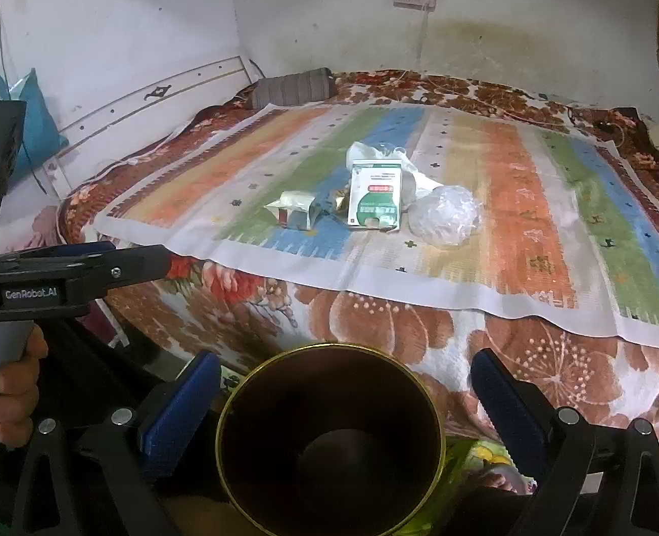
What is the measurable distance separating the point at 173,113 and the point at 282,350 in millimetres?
1206

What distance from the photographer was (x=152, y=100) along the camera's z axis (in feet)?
3.368

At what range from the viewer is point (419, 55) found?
1085 mm

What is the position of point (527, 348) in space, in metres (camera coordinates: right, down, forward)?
(0.215, 0.089, 0.282)

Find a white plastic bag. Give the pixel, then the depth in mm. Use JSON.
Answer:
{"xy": [374, 151], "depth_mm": 451}

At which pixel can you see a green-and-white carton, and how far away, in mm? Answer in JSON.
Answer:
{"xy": [377, 197], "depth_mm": 417}

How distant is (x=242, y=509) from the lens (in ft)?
0.755

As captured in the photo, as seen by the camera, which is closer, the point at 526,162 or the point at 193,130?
the point at 526,162

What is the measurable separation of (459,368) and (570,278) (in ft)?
0.663

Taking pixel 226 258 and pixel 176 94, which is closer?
pixel 226 258

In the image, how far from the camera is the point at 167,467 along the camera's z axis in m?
0.071

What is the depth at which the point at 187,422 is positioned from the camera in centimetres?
8.6

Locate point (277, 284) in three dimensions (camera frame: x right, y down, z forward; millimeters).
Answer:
(-67, 22, 398)

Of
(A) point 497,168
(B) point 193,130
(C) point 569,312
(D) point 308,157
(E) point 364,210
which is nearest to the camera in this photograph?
(C) point 569,312

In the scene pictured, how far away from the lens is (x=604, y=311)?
0.271 metres

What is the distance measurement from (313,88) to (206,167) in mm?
718

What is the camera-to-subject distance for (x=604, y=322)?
260mm

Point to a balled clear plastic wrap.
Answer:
[445, 217]

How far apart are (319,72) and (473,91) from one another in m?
0.699

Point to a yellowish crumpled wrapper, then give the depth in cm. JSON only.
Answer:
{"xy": [296, 207], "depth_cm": 43.1}

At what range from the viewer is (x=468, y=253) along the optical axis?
37.7cm
